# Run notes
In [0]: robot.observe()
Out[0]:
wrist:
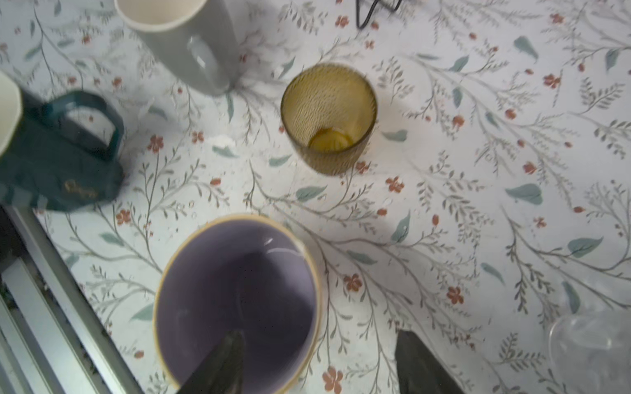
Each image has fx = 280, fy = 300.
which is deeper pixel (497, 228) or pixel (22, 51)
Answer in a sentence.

From the camera's viewpoint, the farther of pixel (497, 228) and pixel (22, 51) is pixel (22, 51).

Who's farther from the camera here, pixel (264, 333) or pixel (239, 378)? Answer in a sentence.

Between pixel (264, 333) and pixel (239, 378), the object deeper in the scene is pixel (264, 333).

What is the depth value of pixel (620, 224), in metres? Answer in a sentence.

Relative to the camera, pixel (620, 224) sits at a depth of 0.244 m.

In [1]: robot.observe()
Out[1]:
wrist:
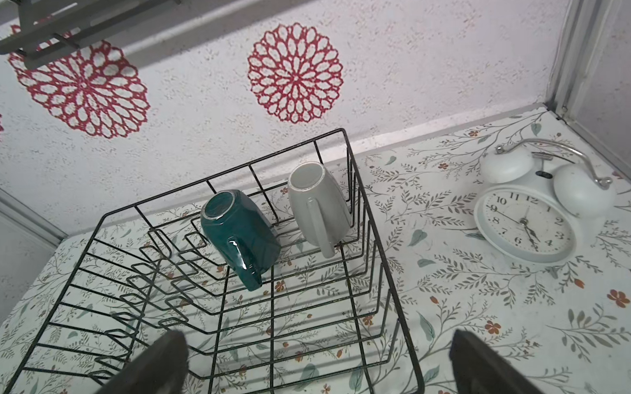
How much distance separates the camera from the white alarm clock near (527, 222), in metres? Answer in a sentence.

In this image, the depth of the white alarm clock near (527, 222) is roughly 0.303 m.

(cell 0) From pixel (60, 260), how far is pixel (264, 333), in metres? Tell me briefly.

As the crow flies, pixel (60, 260) to pixel (264, 333) is 0.221 m.

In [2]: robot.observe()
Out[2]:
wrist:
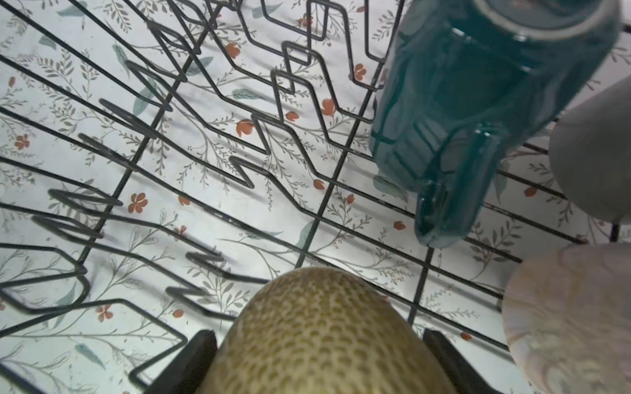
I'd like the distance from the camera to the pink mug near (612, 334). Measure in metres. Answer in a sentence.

The estimated depth of the pink mug near (612, 334) from the camera is 0.106 m.

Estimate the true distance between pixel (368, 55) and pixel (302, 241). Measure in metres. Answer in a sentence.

Measured in 3D, the distance from pixel (368, 55) to pixel (302, 241) is 0.163 m.

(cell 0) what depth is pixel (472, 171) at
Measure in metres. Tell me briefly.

The camera sees pixel (472, 171) at a depth of 0.268 m.

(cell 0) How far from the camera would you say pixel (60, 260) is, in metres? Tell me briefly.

Pixel (60, 260) has a depth from the camera of 0.280 m.

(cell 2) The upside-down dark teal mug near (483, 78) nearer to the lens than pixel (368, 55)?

Yep

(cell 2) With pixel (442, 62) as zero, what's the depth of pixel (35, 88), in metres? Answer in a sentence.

With pixel (442, 62) set to zero depth, pixel (35, 88) sits at 0.160 m.

